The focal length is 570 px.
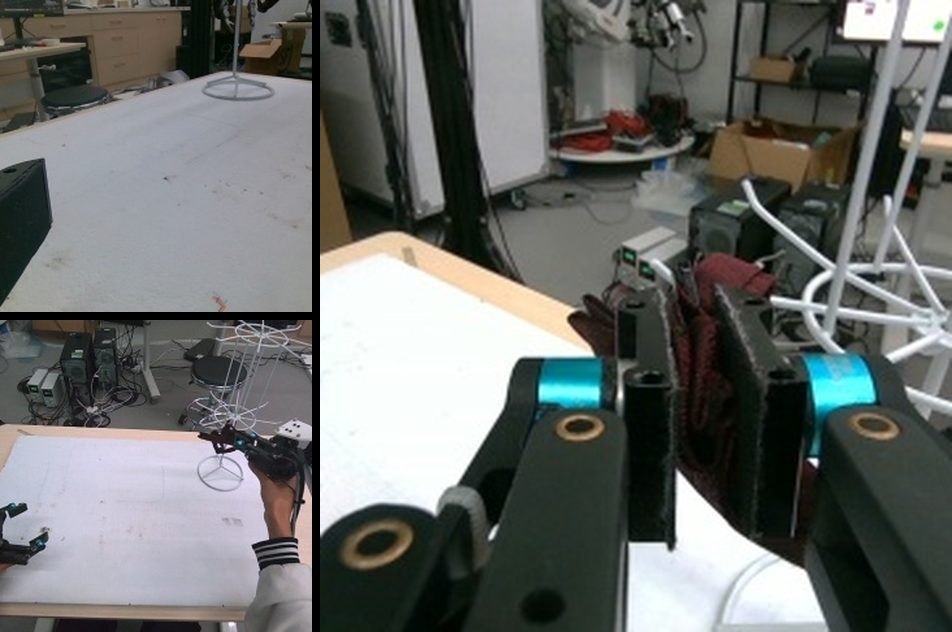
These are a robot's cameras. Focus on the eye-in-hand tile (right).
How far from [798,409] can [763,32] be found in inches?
137.82

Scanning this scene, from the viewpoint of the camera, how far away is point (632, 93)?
3229 mm

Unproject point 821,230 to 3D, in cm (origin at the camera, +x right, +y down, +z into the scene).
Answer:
(55.1, -25.5, 170.7)

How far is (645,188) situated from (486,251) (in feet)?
4.602

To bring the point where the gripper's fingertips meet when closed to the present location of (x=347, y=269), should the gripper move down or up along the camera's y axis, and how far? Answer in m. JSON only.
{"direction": "up", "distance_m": 0.061}

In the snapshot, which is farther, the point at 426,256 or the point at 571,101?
the point at 571,101

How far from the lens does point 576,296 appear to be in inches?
76.93

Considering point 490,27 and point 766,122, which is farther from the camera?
point 766,122

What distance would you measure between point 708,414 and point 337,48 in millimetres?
2501

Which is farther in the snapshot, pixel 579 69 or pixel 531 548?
pixel 579 69

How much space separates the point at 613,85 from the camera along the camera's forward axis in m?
3.099

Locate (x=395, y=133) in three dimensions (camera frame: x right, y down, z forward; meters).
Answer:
(-0.549, -0.417, 1.293)

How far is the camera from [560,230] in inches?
95.19

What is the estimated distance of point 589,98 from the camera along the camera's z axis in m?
3.131

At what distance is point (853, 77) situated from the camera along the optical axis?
2687 millimetres

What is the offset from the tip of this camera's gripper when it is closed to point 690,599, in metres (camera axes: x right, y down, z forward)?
(0.023, 0.156, 0.215)

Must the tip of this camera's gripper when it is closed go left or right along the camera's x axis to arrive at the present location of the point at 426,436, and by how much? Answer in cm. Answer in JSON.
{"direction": "left", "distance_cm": 16.9}

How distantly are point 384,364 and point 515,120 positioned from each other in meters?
2.156

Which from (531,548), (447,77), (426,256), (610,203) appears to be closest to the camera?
(531,548)

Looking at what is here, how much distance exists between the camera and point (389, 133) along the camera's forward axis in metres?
1.284

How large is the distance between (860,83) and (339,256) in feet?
8.592

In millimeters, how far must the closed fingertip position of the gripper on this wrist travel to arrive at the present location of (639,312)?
10

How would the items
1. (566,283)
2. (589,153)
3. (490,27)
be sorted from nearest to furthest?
(566,283), (490,27), (589,153)

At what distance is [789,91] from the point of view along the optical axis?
3109 millimetres

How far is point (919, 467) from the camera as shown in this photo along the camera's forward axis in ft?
0.204

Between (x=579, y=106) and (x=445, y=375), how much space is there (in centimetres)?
295.5

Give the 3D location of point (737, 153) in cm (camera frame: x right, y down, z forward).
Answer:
(46.7, -74.9, 265.0)
